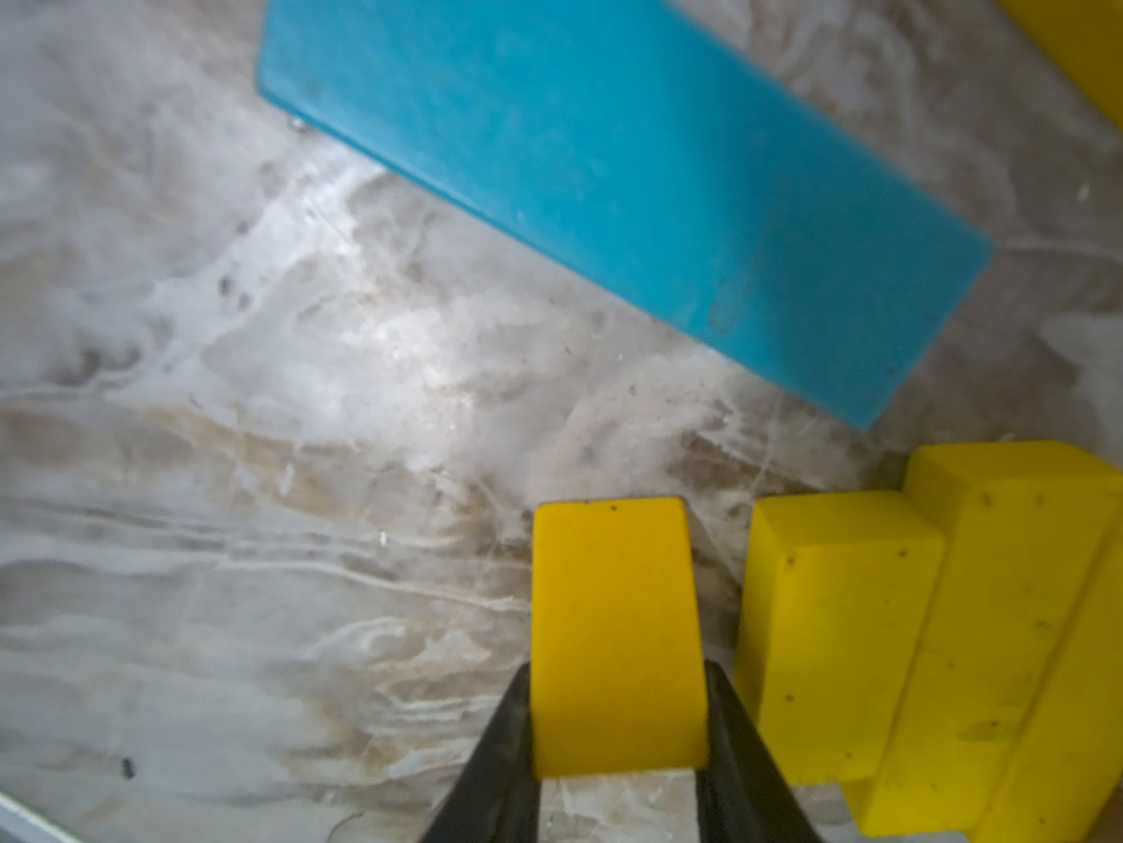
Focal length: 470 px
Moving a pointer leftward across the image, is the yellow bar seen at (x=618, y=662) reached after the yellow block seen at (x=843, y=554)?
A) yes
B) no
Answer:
A
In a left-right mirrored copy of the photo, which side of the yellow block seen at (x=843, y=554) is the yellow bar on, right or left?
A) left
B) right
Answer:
B
